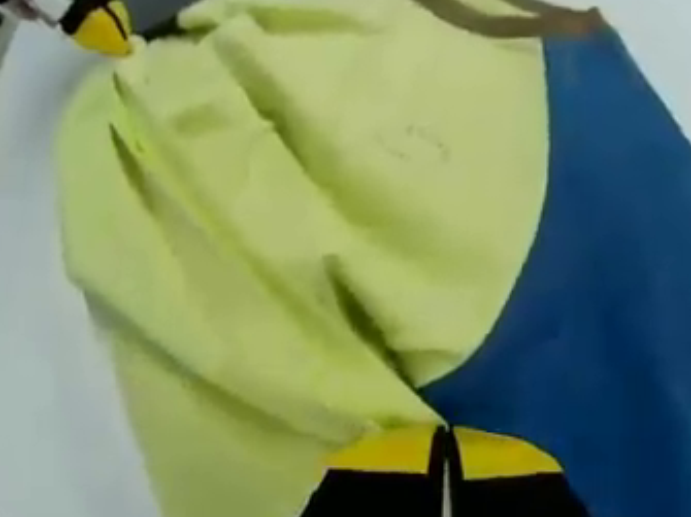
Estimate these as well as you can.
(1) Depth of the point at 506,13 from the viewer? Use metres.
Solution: 0.205 m
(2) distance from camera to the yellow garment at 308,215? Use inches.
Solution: 6.4 in
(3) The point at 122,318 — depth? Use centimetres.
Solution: 15.8 cm
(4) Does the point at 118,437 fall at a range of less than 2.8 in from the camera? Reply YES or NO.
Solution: NO
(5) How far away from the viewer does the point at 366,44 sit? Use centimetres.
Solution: 21.3 cm
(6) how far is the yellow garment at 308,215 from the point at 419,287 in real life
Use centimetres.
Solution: 5.3 cm
